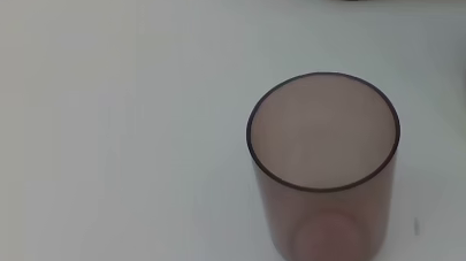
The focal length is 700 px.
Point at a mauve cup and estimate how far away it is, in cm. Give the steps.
Position in the image: (322, 130)
Edge pixels: (255, 163), (391, 182)
Size in pixels = sqrt((391 - 255)^2 + (182 - 163)^2) = 137 px
Actual size ≈ 6.7 cm
Depth = focal length * actual size / size in pixels = 700 * 6.7 / 137 = 34.2 cm
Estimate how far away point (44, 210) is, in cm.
40.7
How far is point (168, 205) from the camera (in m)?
0.413
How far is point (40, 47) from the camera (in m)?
0.485
